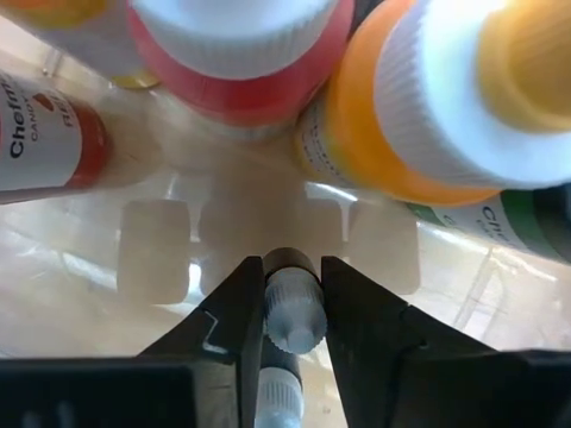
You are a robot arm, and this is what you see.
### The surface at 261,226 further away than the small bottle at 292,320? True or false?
true

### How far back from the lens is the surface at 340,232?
14.4 centimeters

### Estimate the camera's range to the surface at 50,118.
9.2 centimeters

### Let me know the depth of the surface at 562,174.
4.3 centimeters

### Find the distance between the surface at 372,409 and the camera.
7.6 centimeters

